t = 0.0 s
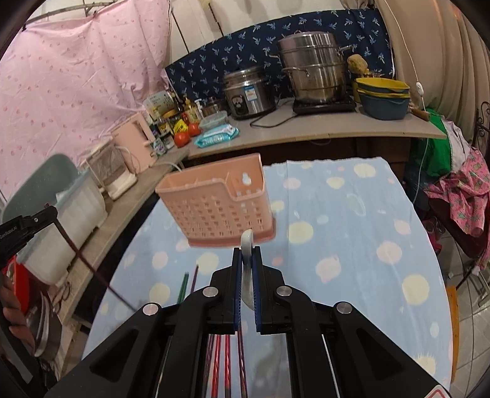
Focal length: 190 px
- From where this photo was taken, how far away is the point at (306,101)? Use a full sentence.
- The picture puts the point at (306,101) at a depth of 0.744 metres.
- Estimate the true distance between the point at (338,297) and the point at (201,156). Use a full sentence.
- The distance separating the point at (338,297) and the point at (201,156) is roughly 0.717 metres.
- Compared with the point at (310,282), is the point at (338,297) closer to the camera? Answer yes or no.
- yes
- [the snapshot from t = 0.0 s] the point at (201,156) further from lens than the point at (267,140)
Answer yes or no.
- yes
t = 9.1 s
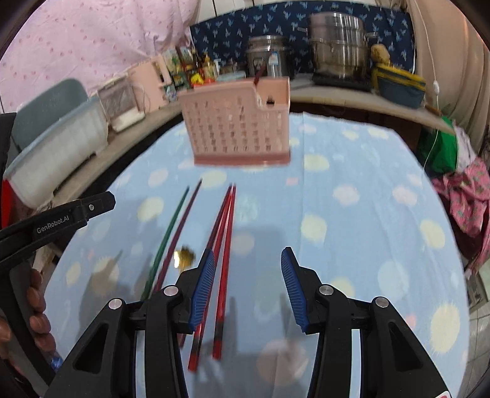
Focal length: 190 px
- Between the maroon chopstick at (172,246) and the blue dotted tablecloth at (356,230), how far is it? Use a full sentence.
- Measured in 3D, the distance from the blue dotted tablecloth at (356,230) to the maroon chopstick at (172,246) is 0.237 metres.
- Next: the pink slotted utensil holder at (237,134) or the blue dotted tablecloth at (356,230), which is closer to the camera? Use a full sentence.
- Depth-wise, of the pink slotted utensil holder at (237,134) and the blue dotted tablecloth at (356,230), the nearer is the blue dotted tablecloth.
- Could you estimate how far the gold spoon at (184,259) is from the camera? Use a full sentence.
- The camera depth at the gold spoon at (184,259) is 0.212 metres.
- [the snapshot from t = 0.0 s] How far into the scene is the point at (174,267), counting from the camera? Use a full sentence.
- Along the camera's viewing axis, the point at (174,267) is 0.357 metres out.
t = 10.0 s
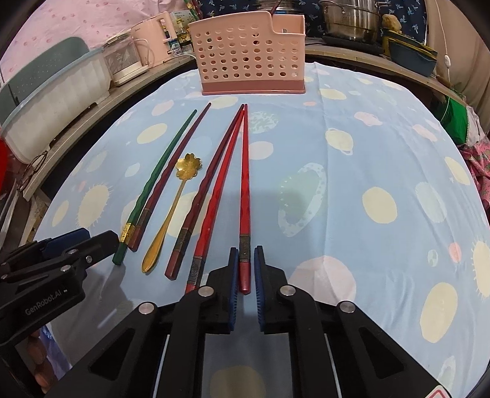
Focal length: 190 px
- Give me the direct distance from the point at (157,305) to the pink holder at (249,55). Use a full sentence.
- Measured point to point, the point at (157,305) and the pink holder at (249,55) are 0.332 metres apart.
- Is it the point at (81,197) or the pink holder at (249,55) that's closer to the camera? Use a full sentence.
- For the point at (81,197) versus the pink holder at (249,55), closer to the camera is the point at (81,197).
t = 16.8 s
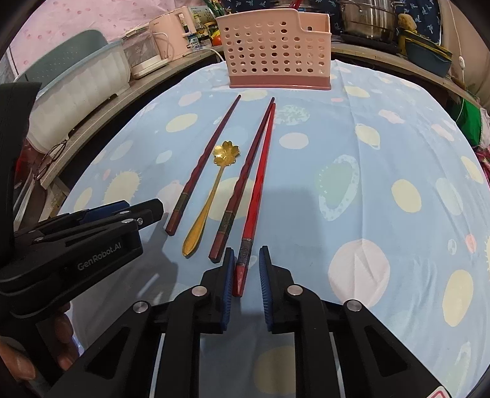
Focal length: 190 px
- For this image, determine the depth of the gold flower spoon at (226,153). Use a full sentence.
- Along the camera's viewing axis, the gold flower spoon at (226,153) is 0.186 metres out.
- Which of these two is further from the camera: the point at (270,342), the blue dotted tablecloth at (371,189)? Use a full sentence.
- Depth comparison of the point at (270,342) and the blue dotted tablecloth at (371,189): the farther is the blue dotted tablecloth at (371,189).
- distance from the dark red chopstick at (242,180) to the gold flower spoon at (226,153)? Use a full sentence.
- The actual distance between the dark red chopstick at (242,180) and the gold flower spoon at (226,153) is close to 0.037 metres.
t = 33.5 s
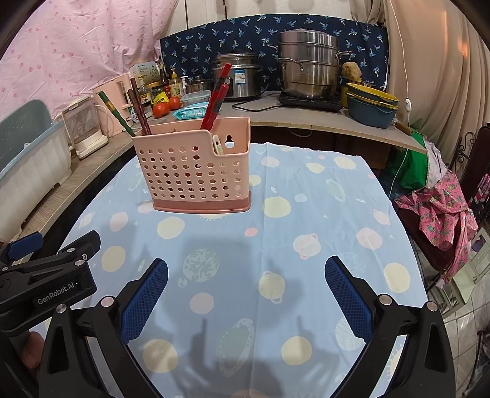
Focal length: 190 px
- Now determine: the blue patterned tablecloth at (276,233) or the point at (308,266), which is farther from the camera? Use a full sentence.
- Given the blue patterned tablecloth at (276,233) and the point at (308,266), the farther one from the lens is the blue patterned tablecloth at (276,233).
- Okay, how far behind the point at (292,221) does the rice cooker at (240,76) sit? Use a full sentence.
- Subtracting the depth of the point at (292,221) from that of the rice cooker at (240,76) gives 0.488 metres.
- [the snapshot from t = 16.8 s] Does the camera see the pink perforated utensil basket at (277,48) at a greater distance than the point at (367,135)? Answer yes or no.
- yes
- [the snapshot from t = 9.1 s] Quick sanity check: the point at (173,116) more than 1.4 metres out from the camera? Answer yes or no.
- no
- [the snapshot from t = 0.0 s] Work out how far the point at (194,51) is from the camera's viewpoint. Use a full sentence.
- The z-distance from the camera to the point at (194,51) is 0.957 metres.
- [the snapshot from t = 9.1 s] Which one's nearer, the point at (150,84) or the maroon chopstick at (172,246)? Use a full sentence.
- Of the point at (150,84) and the maroon chopstick at (172,246), the one in front from the camera's view is the maroon chopstick at (172,246).
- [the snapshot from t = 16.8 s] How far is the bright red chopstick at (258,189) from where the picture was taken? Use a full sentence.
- The range from the camera to the bright red chopstick at (258,189) is 0.159 metres.
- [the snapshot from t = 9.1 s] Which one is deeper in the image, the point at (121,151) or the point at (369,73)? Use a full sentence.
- As for the point at (369,73) and the point at (121,151), the farther away is the point at (369,73).
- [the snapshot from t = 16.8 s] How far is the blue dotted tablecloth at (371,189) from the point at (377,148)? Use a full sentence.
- The estimated distance from the point at (377,148) to the blue dotted tablecloth at (371,189) is 0.064 metres.
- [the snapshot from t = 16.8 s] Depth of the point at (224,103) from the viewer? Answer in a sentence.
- The distance between the camera and the point at (224,103) comes out to 0.276 metres.
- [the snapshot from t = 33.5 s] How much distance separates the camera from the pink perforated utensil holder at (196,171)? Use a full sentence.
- The depth of the pink perforated utensil holder at (196,171) is 0.283 metres.
